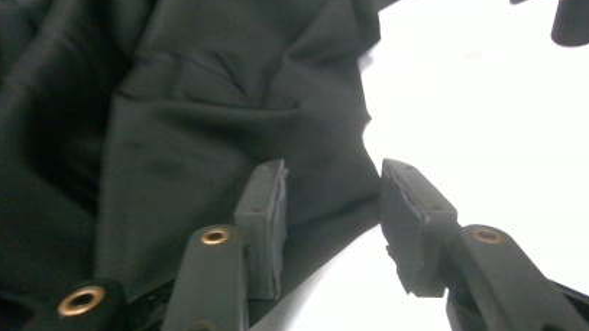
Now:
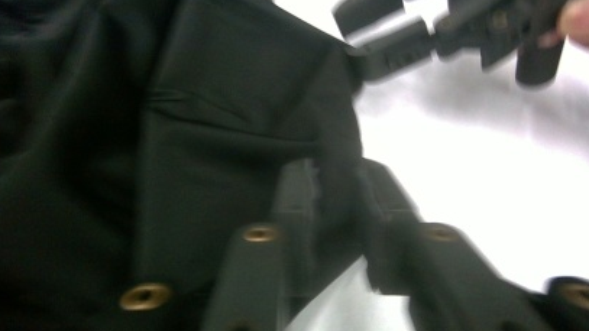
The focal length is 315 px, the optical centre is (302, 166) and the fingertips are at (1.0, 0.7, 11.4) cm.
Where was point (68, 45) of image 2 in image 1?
[48, 6]
